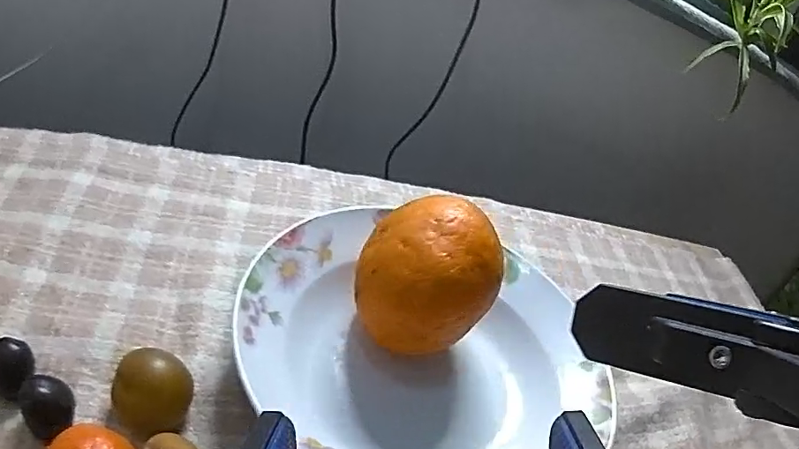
(1) With the fruit at pixel 431,258 as the reference, is the floral white plate at pixel 435,445 down or up on screen?
Solution: down
(2) Is the fruit at pixel 431,258 too wide to grasp if the fingers open to 15 cm? (Y/N)
Solution: N
